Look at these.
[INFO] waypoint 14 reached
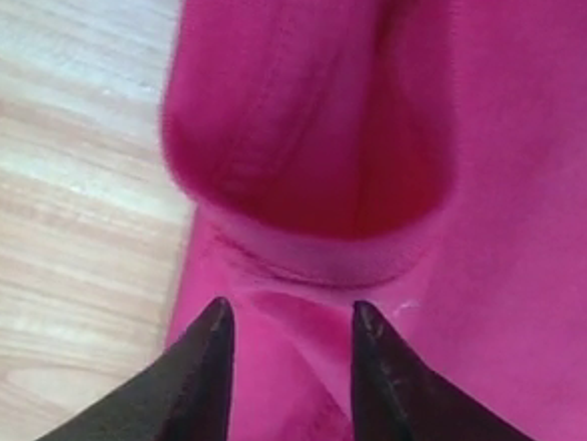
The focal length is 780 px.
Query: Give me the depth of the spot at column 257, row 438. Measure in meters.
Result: 0.220 meters.
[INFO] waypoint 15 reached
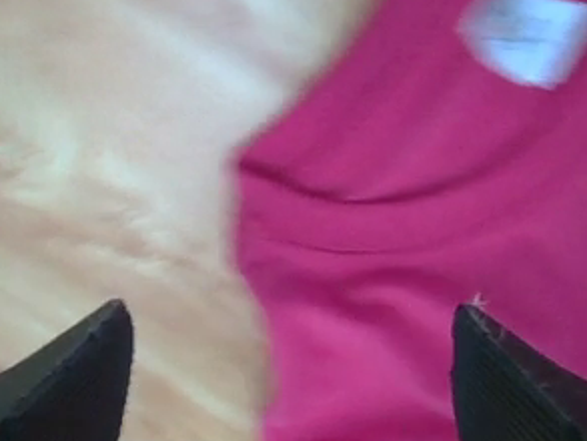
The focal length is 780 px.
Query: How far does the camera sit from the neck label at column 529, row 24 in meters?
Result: 0.232 meters.
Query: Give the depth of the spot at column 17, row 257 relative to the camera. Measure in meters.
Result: 0.298 meters.
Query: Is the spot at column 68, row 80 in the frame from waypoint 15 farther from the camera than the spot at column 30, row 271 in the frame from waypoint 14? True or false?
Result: True.
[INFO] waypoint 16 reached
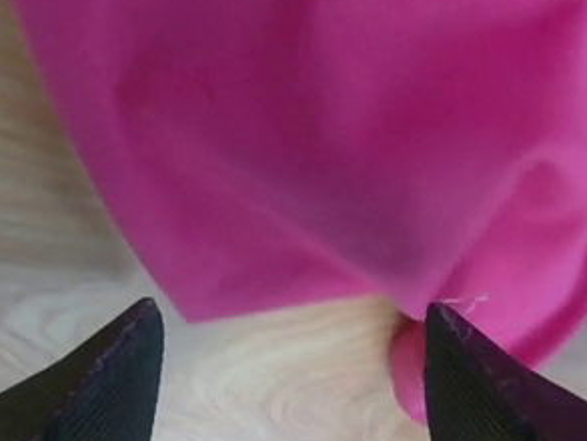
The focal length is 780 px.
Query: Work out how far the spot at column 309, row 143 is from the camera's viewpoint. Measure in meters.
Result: 0.148 meters.
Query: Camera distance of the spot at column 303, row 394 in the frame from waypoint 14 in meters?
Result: 0.209 meters.
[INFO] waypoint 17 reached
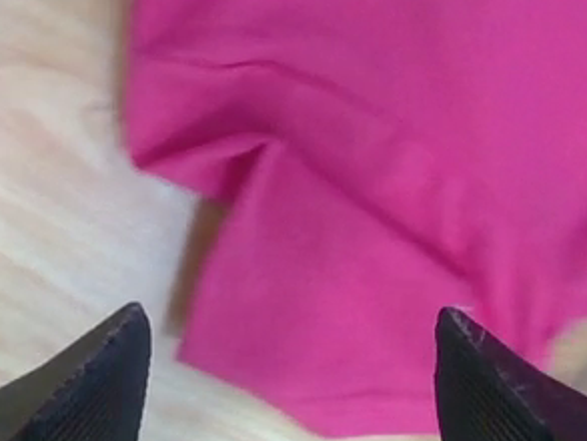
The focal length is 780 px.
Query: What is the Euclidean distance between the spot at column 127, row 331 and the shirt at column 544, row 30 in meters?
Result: 0.213 meters.
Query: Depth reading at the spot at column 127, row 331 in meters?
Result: 0.127 meters.
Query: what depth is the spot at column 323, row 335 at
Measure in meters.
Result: 0.303 meters.
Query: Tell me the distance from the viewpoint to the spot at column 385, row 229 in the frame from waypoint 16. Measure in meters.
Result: 0.164 meters.
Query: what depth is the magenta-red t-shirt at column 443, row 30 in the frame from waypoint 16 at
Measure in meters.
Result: 0.150 meters.
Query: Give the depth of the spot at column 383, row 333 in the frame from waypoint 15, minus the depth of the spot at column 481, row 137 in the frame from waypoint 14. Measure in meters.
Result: 0.128 meters.
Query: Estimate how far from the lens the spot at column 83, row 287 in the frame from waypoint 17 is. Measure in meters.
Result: 0.264 meters.
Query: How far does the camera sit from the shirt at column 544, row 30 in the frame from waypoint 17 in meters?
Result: 0.282 meters.
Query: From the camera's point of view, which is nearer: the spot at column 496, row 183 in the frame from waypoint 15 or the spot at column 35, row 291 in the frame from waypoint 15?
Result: The spot at column 496, row 183 in the frame from waypoint 15.
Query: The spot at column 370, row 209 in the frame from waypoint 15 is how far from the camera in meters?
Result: 0.269 meters.
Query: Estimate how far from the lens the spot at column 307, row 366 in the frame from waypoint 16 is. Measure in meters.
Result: 0.202 meters.
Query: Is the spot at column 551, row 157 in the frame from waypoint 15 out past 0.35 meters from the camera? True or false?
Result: False.
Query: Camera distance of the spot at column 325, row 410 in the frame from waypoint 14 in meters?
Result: 0.212 meters.
